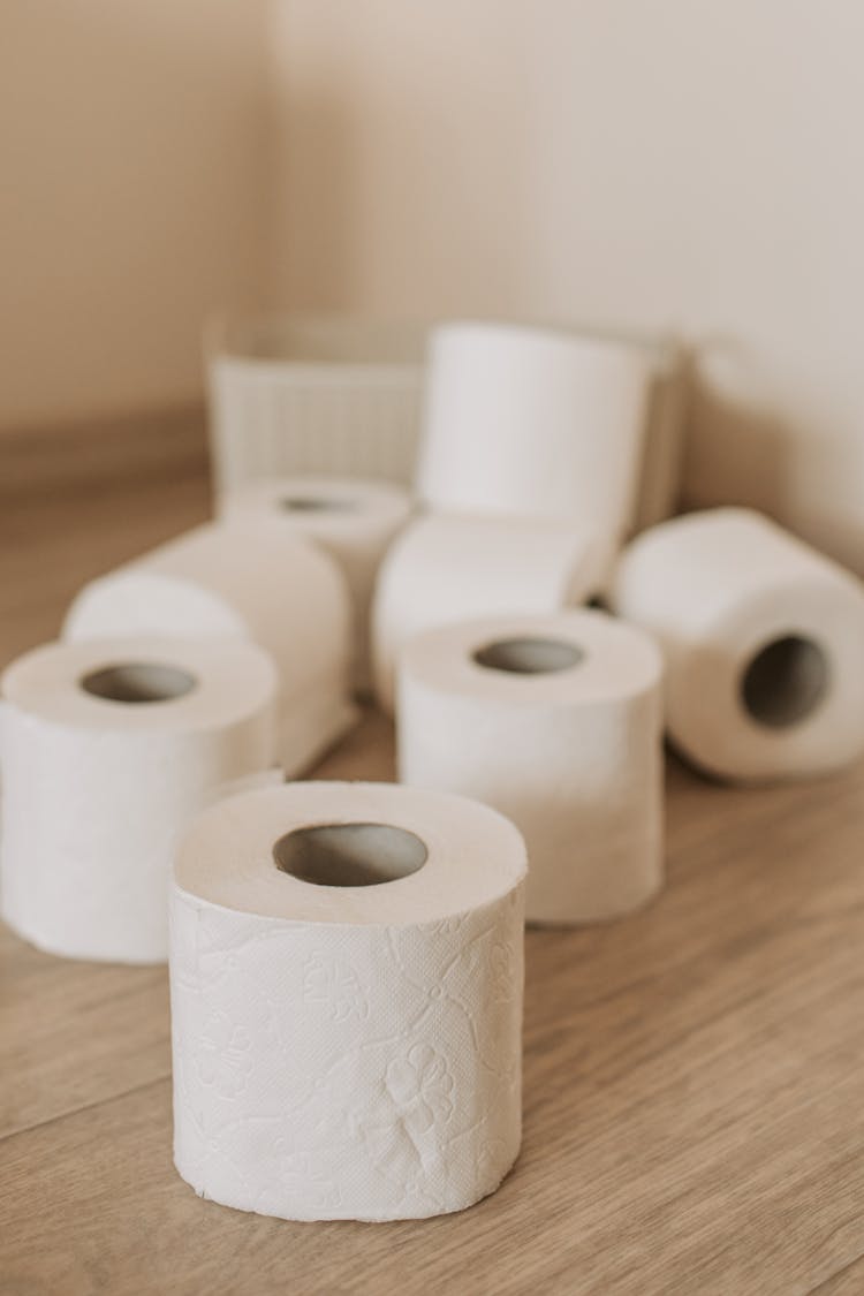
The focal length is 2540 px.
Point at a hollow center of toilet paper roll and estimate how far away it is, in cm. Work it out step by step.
Location: (350, 854)
Endpoints: (273, 854), (427, 853)
Span in pixels = √((427 - 273)² + (854 - 853)²) = 154 px
Physical span ≈ 4.6 cm
Distance = focal length · physical span / span in pixels = 2540 · 4.6 / 154 = 75.9 cm
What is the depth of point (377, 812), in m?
0.770
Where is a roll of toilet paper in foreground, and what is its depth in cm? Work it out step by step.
Location: (346, 1001)
Endpoints: (339, 1219), (354, 783)
Span in pixels = √((354 - 339)² + (1219 - 783)²) = 436 px
Physical span ≈ 12.2 cm
Distance = focal length · physical span / span in pixels = 2540 · 12.2 / 436 = 71.1 cm
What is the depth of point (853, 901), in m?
0.936
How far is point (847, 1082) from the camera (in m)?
0.802
